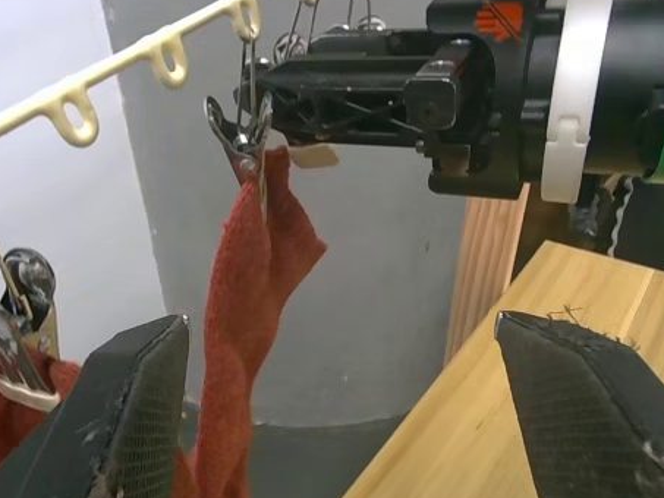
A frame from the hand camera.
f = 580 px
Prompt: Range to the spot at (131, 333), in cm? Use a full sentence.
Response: The camera sees the spot at (131, 333) at a depth of 8.7 centimeters.

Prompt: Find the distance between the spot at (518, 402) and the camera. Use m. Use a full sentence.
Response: From where the picture was taken, the spot at (518, 402) is about 0.098 meters away.

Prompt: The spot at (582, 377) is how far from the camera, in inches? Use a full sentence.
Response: From the lens, the spot at (582, 377) is about 3.0 inches away.

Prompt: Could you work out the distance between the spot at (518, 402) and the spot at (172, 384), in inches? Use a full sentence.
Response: A string stretched from the spot at (518, 402) to the spot at (172, 384) would measure 2.3 inches.

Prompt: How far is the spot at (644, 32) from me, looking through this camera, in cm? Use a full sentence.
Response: From the viewpoint of this photo, the spot at (644, 32) is 14.6 centimeters away.

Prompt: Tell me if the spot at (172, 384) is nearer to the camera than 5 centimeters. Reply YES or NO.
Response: NO.

